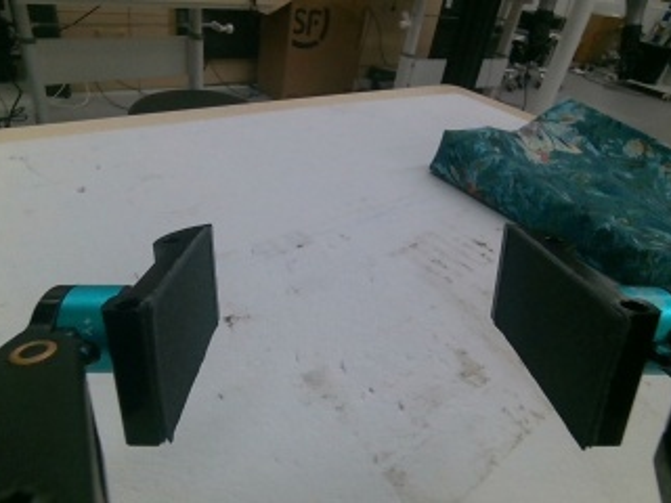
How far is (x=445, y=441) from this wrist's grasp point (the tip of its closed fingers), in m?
0.110

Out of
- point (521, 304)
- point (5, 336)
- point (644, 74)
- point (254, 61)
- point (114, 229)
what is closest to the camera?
point (521, 304)

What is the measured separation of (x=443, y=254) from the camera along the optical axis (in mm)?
295

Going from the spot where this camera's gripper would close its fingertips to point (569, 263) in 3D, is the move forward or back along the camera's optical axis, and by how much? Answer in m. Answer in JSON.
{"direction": "back", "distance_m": 0.023}

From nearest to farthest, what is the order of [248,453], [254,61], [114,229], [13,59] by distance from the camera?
[248,453] < [114,229] < [13,59] < [254,61]

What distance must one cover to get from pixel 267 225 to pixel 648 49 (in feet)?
16.374

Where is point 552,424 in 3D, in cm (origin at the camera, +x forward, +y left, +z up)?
(19.9, -9.3, -7.4)

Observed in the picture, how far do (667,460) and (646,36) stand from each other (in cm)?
514.0

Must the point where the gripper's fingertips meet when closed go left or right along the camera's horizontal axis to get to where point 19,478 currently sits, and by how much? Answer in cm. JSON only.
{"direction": "left", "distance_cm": 3.8}

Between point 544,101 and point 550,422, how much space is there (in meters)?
2.358

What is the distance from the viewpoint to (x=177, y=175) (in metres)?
0.329

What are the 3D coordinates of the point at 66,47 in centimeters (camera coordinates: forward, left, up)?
(155.9, 95.3, 72.3)

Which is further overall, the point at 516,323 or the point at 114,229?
the point at 114,229

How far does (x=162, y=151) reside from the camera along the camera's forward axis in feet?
1.163

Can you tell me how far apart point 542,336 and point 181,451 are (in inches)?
5.15

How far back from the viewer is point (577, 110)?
480 millimetres

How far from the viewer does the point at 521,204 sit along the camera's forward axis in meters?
0.339

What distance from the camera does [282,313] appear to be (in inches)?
8.98

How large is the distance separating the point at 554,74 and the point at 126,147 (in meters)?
2.284

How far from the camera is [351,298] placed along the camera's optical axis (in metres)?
0.245

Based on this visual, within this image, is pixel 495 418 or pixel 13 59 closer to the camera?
pixel 495 418

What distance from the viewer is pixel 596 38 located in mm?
4138

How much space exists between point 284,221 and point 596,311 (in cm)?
23.7

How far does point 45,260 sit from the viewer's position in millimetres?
232

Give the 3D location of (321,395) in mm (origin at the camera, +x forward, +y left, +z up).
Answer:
(192, 6, -61)

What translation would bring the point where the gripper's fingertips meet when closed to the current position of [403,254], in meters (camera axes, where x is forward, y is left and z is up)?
(0.176, -0.037, 0.000)

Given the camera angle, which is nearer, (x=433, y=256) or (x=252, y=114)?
(x=433, y=256)
